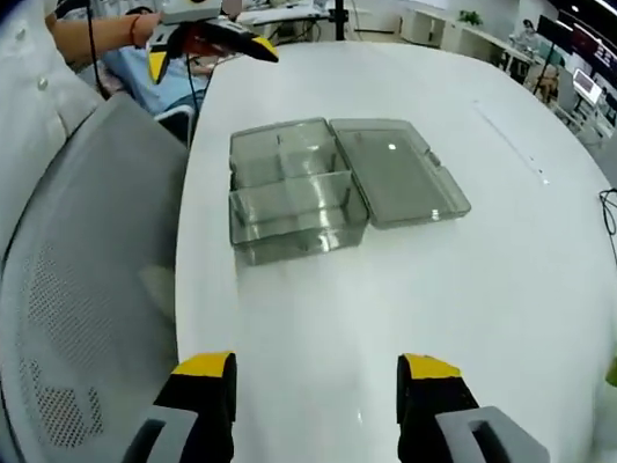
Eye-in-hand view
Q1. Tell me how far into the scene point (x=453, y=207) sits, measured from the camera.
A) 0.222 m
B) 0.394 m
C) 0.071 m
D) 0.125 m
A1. A

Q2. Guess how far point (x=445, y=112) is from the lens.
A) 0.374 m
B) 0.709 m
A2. A

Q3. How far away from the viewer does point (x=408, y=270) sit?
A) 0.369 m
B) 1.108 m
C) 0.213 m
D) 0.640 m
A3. C

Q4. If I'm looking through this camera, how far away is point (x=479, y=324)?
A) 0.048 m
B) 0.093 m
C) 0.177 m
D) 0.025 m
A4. C

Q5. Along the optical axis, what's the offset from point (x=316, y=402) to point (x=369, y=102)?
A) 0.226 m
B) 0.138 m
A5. A

